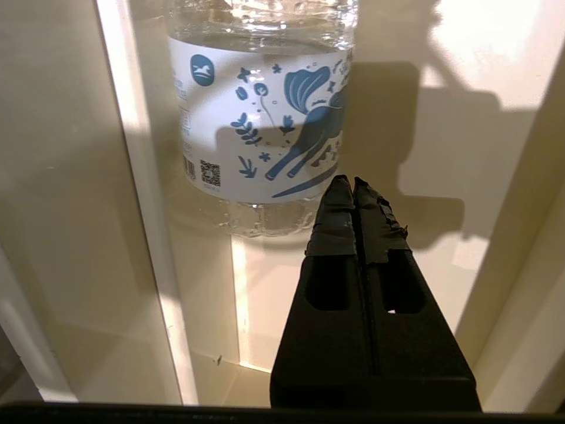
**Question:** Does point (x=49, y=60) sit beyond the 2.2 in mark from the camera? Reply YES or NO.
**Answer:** YES

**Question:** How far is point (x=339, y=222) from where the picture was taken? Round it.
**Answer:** Looks like 4 in.

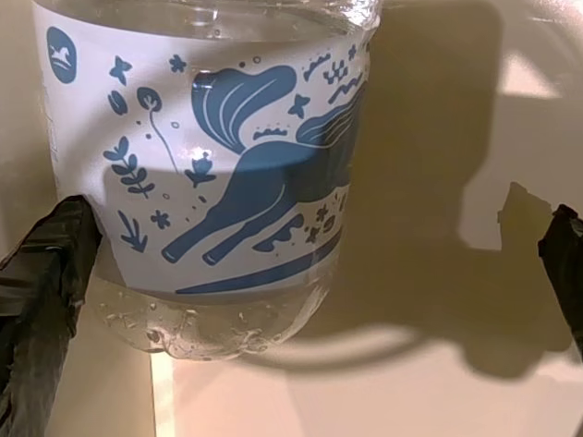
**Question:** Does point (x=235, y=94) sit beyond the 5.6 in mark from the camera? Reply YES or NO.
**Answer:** NO

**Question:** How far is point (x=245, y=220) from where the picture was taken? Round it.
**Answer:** Looks like 4 in.

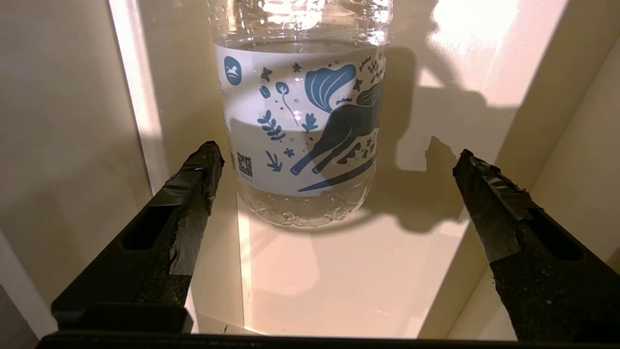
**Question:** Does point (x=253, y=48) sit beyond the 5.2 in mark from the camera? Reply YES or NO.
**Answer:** NO

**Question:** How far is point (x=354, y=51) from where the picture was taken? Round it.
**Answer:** Looks like 4 in.

